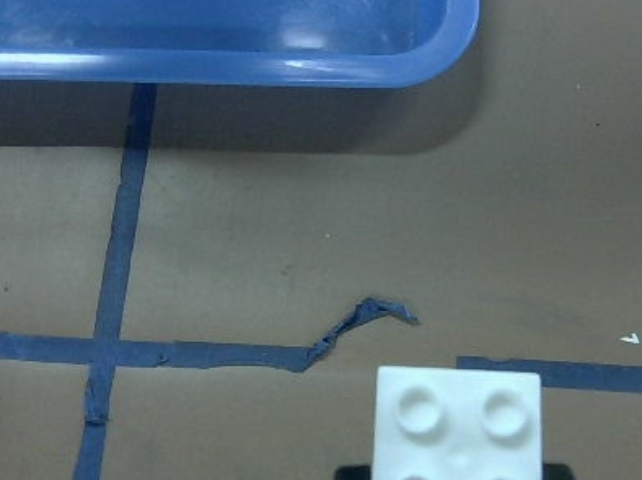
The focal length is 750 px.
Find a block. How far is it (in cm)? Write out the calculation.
Pixel: (455, 467)
Endpoints: (374, 453), (540, 461)
Apparent size = √((540 − 374)² + (461 − 453)²) = 166 px
Actual size ≈ 3.1 cm
Depth = focal length × actual size / apparent size = 750 × 3.1 / 166 = 14.0 cm
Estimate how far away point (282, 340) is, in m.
0.292
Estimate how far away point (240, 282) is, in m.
0.298
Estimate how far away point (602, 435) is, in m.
0.283
